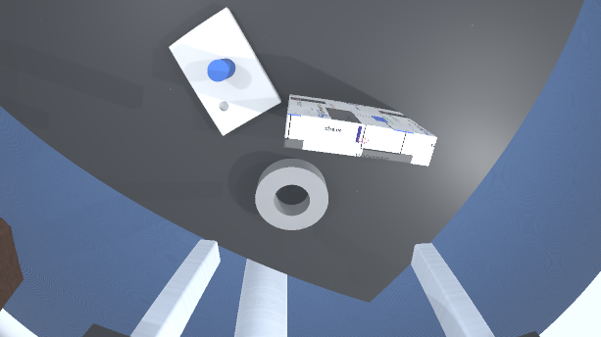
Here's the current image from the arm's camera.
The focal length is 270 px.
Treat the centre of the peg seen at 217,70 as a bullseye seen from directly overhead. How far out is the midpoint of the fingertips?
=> ~0.109m
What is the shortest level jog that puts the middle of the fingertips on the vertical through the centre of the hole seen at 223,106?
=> ~0.088m
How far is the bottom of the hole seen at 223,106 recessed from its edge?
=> ~0.004m
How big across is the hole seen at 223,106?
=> ~0.008m
